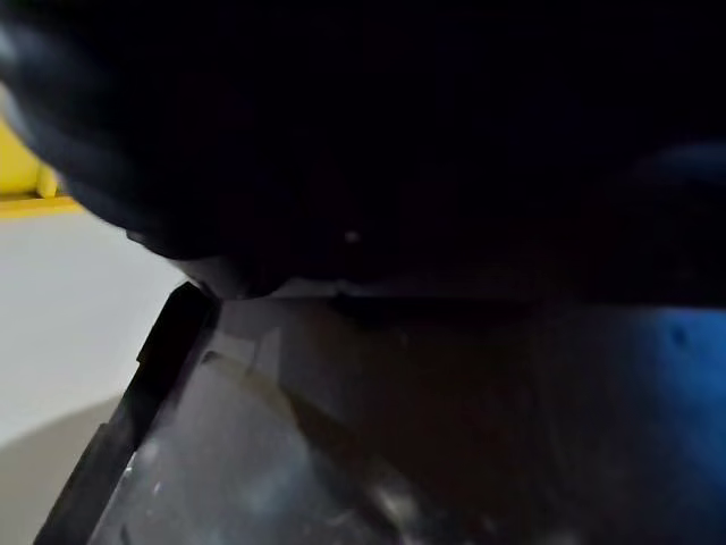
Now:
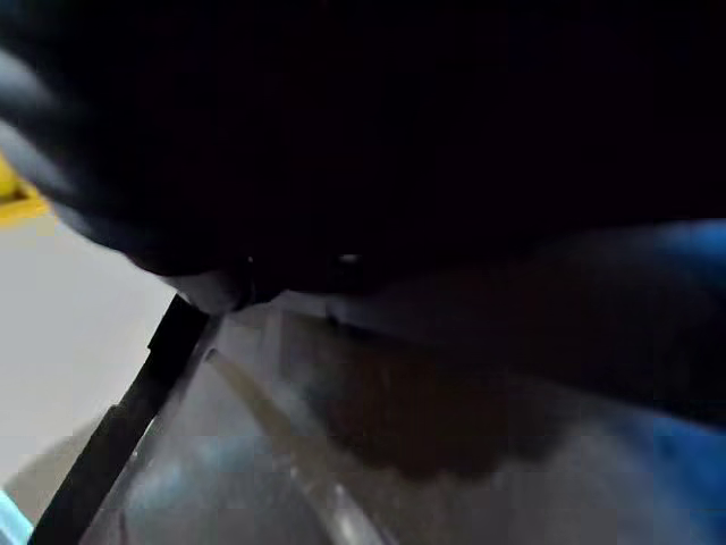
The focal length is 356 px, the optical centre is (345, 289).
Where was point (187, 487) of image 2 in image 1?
out of view
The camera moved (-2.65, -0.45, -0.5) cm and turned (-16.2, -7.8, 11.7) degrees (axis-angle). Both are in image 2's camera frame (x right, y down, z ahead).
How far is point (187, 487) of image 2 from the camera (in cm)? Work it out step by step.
In image 1: out of view, so can't triangulate
Depth ≈ 12.8 cm
